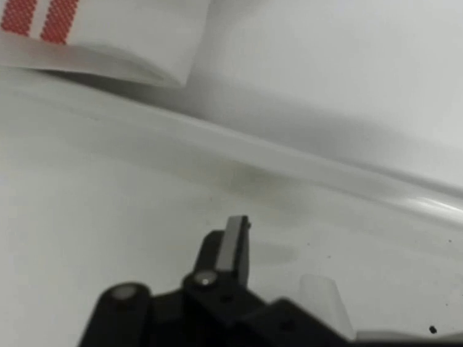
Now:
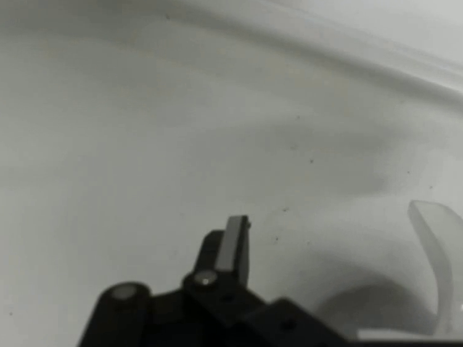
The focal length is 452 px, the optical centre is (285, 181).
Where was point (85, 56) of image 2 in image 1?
[31, 151]
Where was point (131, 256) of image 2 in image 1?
[70, 317]
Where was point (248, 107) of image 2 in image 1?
[168, 191]
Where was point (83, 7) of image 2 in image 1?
[29, 112]
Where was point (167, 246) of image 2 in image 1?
hidden
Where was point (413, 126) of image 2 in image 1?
[311, 205]
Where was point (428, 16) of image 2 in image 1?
[321, 113]
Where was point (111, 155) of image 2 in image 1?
[53, 231]
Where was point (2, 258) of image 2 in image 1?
out of view
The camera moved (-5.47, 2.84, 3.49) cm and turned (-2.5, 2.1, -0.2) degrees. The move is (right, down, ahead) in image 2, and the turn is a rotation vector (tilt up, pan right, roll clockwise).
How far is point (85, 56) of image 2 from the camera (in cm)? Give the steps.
In image 1: (31, 151)
Lens distortion: small
Without the rotation = (31, 151) rotated by (2.5, -2.1, 0.2) degrees = (8, 129)
Disparity in x = 8 - 85 = -77 px
Pixels from centre = 8 - 285 = -277 px
Depth = (focal length * move right - pixels from centre * move ahead) / disparity = (452 * (-5.47) - (-277) * 3.49) / (-77) = (-2472.44 - (-966.73)) / (-77) = -1505.71 / (-77) = 19.6 cm
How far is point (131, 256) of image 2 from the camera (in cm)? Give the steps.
In image 1: (70, 317)
Lens distortion: small
Without the rotation = (70, 317) rotated by (2.5, -2.1, 0.2) degrees = (52, 297)
Disparity in x = 52 - 131 = -79 px
Pixels from centre = 52 - 285 = -233 px
Depth = (focal length * move right - pixels from centre * move ahead) / disparity = (452 * (-5.47) - (-233) * 3.49) / (-79) = (-2472.44 - (-813.17)) / (-79) = -1659.27 / (-79) = 21.0 cm
